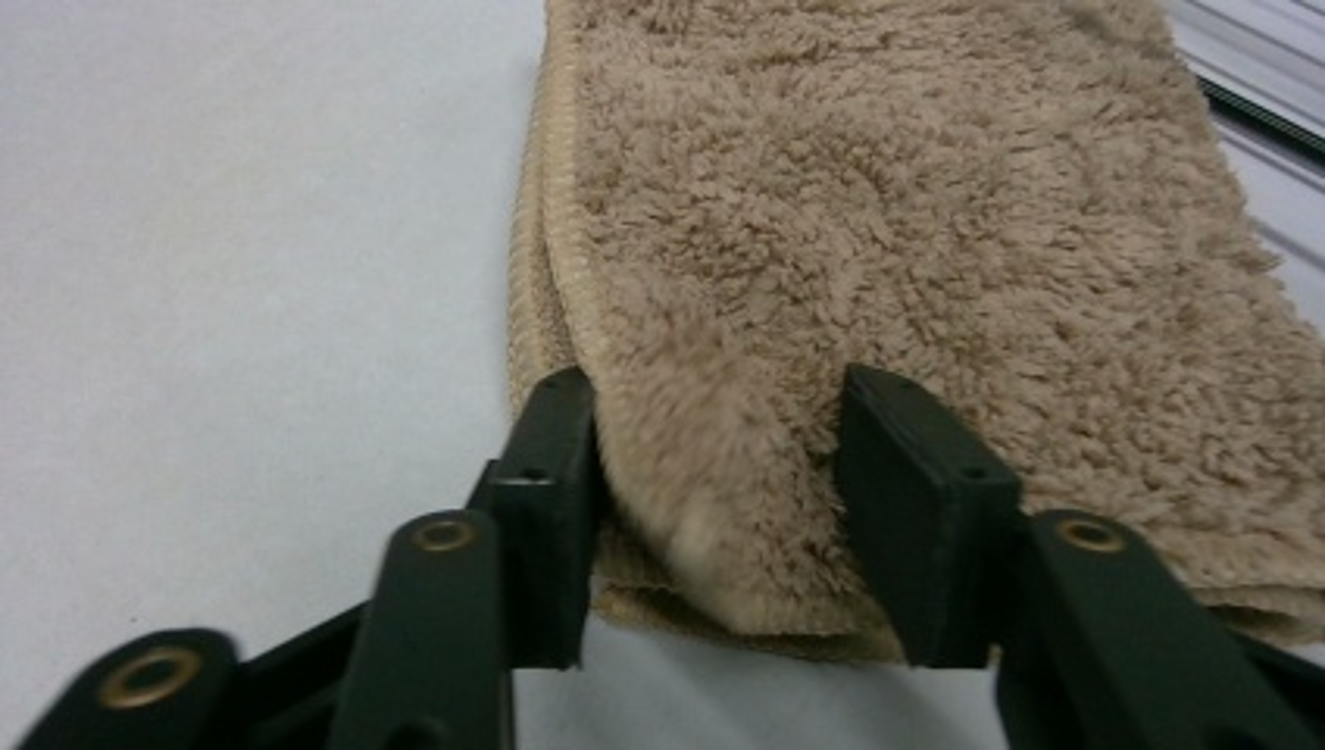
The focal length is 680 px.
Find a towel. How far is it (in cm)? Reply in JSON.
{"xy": [935, 220], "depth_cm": 10.2}
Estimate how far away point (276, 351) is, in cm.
12.3
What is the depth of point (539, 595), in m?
0.071
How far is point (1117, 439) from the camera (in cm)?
9.0
